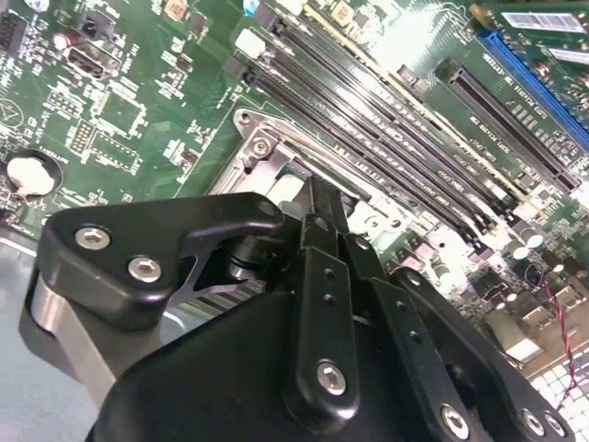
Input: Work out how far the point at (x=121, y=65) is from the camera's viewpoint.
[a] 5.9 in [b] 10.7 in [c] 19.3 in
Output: a
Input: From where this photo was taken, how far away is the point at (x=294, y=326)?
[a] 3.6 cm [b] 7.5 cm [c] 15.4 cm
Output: b
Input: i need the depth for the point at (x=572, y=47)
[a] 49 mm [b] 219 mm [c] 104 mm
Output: c
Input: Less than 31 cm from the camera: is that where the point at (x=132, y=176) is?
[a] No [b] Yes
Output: b
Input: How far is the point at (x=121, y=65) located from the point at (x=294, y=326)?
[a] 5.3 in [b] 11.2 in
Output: a
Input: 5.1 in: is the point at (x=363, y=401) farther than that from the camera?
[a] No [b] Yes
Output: a
